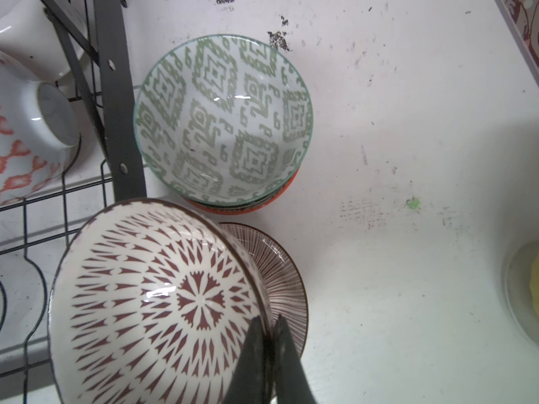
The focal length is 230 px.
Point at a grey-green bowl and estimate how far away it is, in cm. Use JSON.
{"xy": [223, 115], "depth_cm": 20.0}
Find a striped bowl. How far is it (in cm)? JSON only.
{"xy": [279, 266], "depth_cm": 16.5}
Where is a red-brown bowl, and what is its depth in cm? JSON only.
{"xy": [156, 304], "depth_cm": 13.9}
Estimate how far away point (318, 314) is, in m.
0.207
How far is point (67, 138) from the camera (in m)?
0.187
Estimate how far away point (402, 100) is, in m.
0.255
